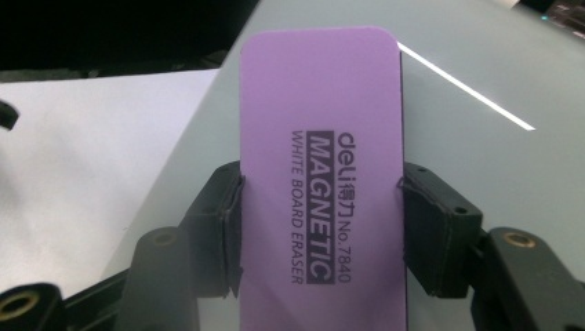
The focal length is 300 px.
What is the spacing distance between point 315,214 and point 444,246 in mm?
35

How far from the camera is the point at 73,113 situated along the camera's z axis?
36.1 centimetres

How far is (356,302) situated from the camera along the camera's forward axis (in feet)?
0.29

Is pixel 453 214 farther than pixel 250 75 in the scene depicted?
No

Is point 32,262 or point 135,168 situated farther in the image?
point 135,168

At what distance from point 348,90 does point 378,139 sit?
0.02 m

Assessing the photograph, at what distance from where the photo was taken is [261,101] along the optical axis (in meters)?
0.09

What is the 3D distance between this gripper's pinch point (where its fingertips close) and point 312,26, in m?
0.07

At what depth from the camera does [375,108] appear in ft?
0.29

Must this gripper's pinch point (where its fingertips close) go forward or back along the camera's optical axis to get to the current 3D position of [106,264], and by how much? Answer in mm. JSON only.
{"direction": "forward", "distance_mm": 148}

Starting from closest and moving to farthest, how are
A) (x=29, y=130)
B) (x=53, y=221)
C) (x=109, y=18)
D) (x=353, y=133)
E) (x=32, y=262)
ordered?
(x=353, y=133), (x=32, y=262), (x=53, y=221), (x=29, y=130), (x=109, y=18)

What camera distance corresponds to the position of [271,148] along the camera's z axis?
9.2 cm

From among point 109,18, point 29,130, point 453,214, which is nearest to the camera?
point 453,214

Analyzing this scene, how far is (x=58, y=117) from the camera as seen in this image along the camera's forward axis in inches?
13.77

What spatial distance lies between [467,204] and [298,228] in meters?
0.05

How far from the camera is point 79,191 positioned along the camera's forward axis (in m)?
0.30

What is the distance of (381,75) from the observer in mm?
89

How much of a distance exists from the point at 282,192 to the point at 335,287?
0.107 feet

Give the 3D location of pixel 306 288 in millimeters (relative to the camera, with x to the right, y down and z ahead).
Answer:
(5, 37, 90)

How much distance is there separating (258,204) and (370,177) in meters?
0.04

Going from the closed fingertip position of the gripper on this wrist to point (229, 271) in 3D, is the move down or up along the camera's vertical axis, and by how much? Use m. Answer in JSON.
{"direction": "down", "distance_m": 0.019}

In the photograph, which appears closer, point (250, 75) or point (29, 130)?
point (250, 75)

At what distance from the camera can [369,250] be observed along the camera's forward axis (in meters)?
0.09

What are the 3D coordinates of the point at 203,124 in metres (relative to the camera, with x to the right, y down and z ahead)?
(-0.050, -0.024, 0.171)

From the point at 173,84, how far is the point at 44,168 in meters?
0.22

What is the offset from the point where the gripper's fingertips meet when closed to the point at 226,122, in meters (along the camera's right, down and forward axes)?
(-0.044, -0.032, 0.048)

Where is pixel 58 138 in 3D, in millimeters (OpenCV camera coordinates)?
(-259, -31, 331)
